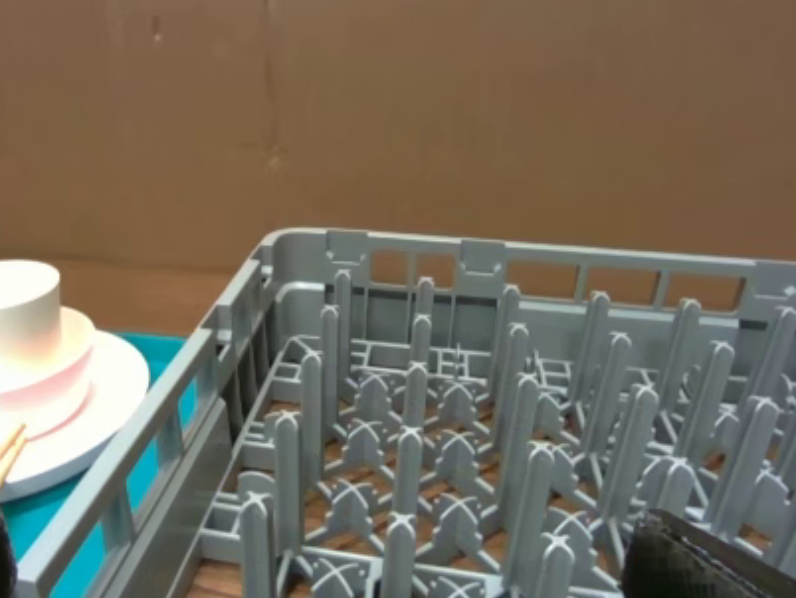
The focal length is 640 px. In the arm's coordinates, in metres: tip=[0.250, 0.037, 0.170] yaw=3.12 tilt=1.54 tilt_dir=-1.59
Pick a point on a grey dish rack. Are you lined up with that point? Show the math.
Grey dish rack: at (517, 252)
Where the gripper would land if it went straight down: below the image
Gap right in the image ≈ 0.129 m
Gap up in the image ≈ 0.319 m
Image right, in the arm's axes = (cos(yaw), sin(yaw)) = (cos(3.12), sin(3.12)) = (-1.000, 0.022)
Image up, in the arm's axes = (-sin(yaw), cos(yaw)) = (-0.022, -1.000)
Move = gap right · image right + gap up · image up = 0.129 · (-1.000, 0.022) + 0.319 · (-0.022, -1.000) = (-0.136, -0.316) m
New position = tip + move = (0.250, 0.037) + (-0.136, -0.316) = (0.114, -0.279) m
Length of the move = √((-0.136)² + (-0.316)²) = 0.344 m
Lined up (within 0.02 m)? 0.344 ≥ 0.02, so no
